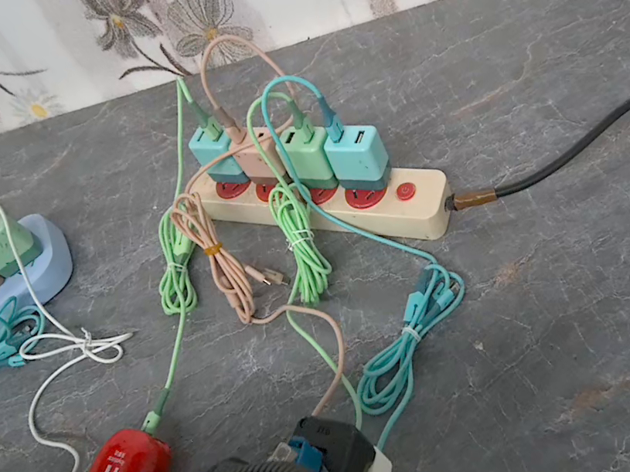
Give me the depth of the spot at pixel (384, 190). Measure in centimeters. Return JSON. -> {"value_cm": 42}
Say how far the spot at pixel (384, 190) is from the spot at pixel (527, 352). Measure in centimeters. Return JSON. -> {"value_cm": 16}
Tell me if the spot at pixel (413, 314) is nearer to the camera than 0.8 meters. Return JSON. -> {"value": true}
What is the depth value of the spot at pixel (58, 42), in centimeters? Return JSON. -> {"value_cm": 70}
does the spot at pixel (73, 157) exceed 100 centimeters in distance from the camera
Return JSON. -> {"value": false}
